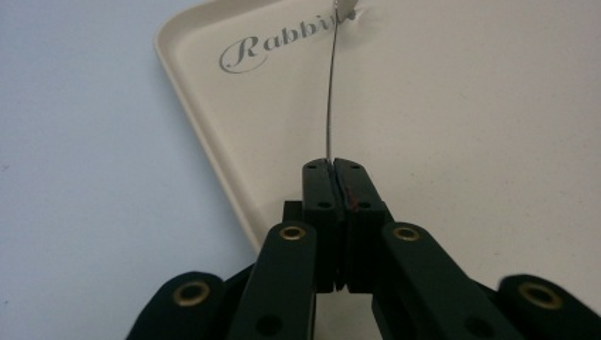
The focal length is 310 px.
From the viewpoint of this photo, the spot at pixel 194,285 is 2.4 in away.
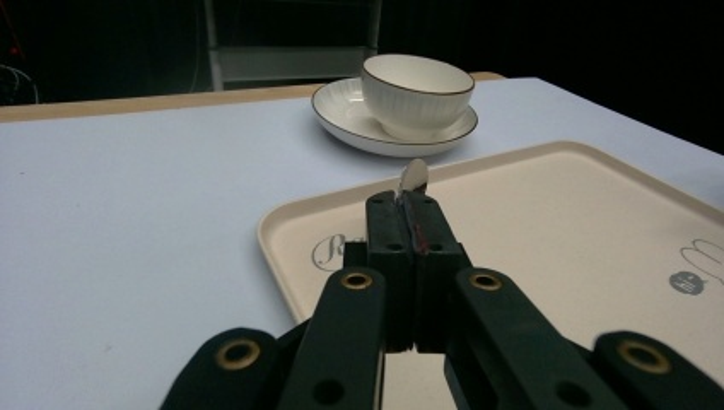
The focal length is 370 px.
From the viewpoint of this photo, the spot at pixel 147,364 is 7.2 in away.
